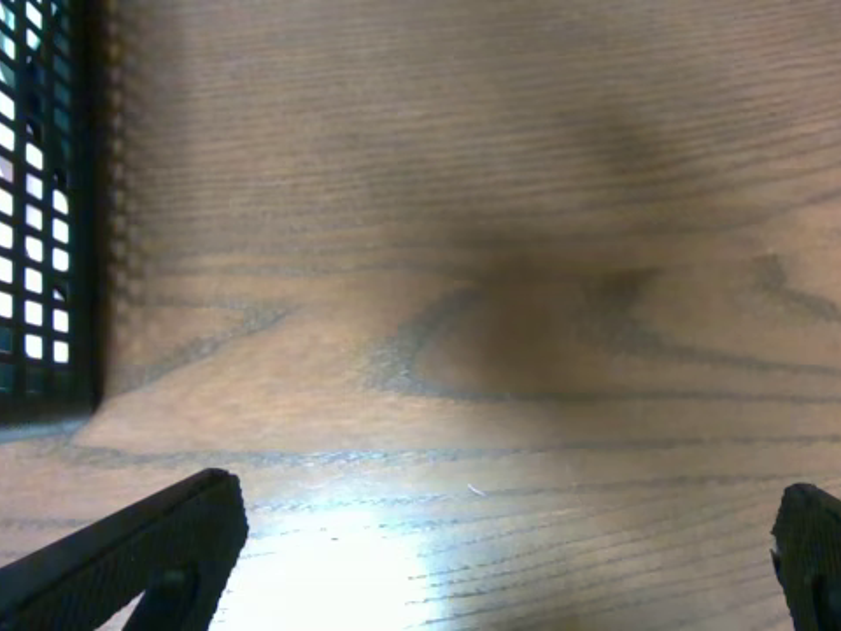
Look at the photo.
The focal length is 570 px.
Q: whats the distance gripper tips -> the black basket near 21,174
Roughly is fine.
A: It's 226 millimeters.
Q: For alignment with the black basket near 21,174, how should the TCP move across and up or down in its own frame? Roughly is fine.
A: It's 178 millimeters to the left and 32 millimeters up in the gripper's frame.
